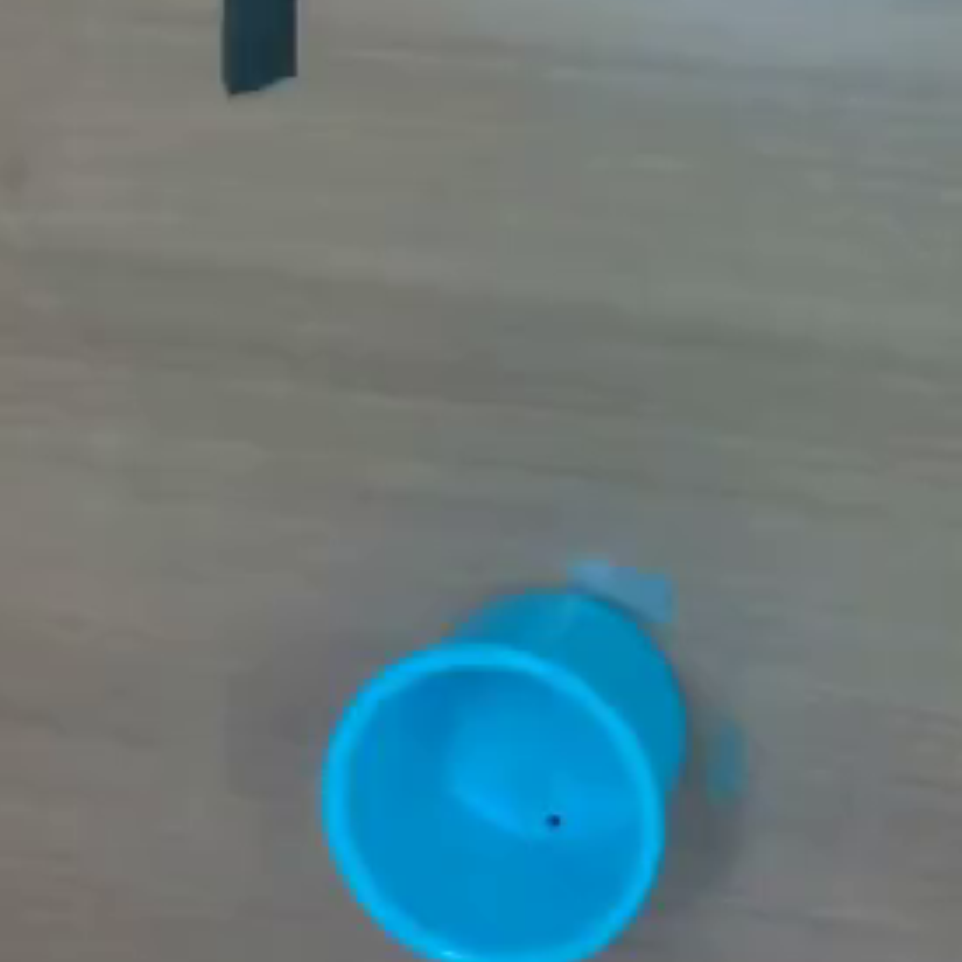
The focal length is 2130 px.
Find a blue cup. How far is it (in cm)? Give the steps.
Position in the image: (505, 767)
Opposite edges: (353, 892), (680, 696)
Size in the image = √((680 − 353)² + (892 − 696)²) = 381 px
Real size ≈ 10.9 cm
Distance from the camera = focal length × real size ÷ size in the image = 2130 × 10.9 ÷ 381 = 60.9 cm
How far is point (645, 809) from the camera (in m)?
0.590
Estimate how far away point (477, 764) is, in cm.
67.5
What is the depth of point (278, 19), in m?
0.640
